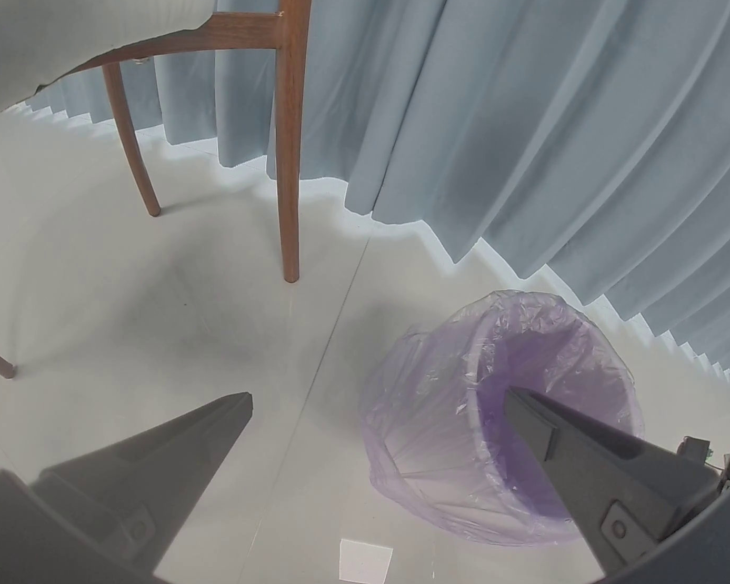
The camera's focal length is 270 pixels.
Point (349, 505) lies at roughly 31.7 cm from the camera.
Along the camera's viewing axis, point (509, 255) is 57.8 cm out.
Relative to the camera, point (432, 215) sits at a depth of 58.0 cm.
Of the pair point (187, 258) and point (431, 282), the one farther out is point (431, 282).
Along the camera's viewing axis, point (516, 299) is 24.5 cm out.
Point (187, 258) and point (349, 505) sit about 47.6 cm from each other.
Measured point to point, point (432, 215) and point (516, 299) are 38.0 cm apart.
In the real scene, point (431, 282) and point (533, 86) are separated by 40.0 cm, point to point.
